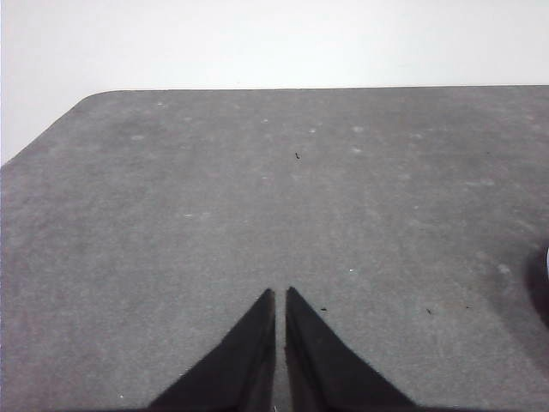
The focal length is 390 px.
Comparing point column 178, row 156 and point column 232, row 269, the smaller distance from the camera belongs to point column 232, row 269.
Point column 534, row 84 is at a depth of 72.4 cm.
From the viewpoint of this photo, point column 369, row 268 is 30.8 cm away.
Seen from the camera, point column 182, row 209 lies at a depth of 37.7 cm.
